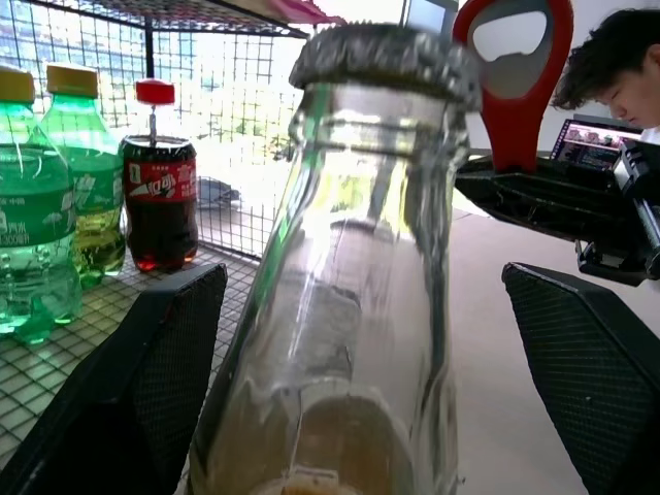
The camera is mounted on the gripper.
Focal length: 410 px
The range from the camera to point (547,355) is 8.0 cm.
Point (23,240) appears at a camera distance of 22.1 cm.
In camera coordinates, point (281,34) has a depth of 32.4 cm.
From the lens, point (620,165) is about 17.5 cm away.
